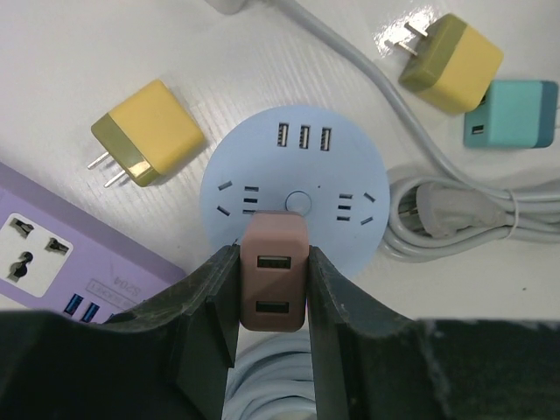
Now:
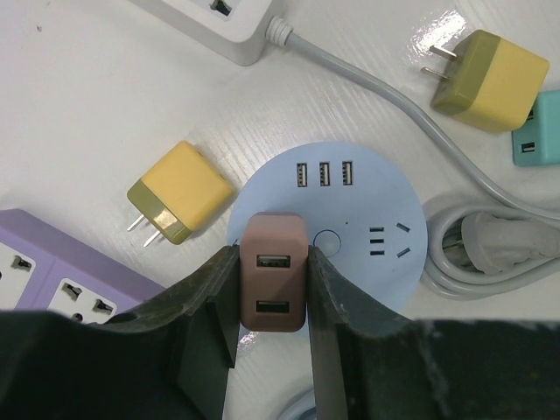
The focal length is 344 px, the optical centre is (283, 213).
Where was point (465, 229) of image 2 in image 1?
[419, 196]
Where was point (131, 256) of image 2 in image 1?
[88, 199]
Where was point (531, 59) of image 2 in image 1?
[490, 48]
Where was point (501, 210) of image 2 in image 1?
[451, 183]
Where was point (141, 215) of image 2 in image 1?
[105, 153]
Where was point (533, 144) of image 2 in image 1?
[482, 127]
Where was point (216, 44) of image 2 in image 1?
out of view
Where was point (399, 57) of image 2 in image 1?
[375, 30]
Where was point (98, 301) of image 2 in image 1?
[52, 240]
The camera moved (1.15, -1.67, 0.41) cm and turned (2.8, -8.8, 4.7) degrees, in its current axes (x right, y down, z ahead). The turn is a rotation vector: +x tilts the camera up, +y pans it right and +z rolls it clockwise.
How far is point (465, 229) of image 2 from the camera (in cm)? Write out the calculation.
In image 1: (419, 196)
Lens distortion: small
With the camera's turn undone = (419, 196) rotated by (-2.8, 8.8, -4.7) degrees = (483, 198)
Parallax in y = 198 − 229 = -31 px
Pixels from centre = 198 − 213 = -15 px
Depth = (focal length × move down − pixels from centre × move ahead) ÷ parallax = (344 × (-1.67) − (-15) × 0.41) ÷ (-31) = (-574.48 − (-6.15)) ÷ (-31) = -568.33 ÷ (-31) = 18.3 cm
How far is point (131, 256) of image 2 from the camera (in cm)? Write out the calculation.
In image 1: (88, 199)
Lens distortion: small
With the camera's turn undone = (88, 199) rotated by (-2.8, 8.8, -4.7) degrees = (153, 229)
Parallax in y = 229 − 256 = -27 px
Pixels from centre = 229 − 213 = 16 px
Depth = (focal length × move down − pixels from centre × move ahead) ÷ parallax = (344 × (-1.67) − 16 × 0.41) ÷ (-27) = (-574.48 − 6.56) ÷ (-27) = -581.04 ÷ (-27) = 21.5 cm
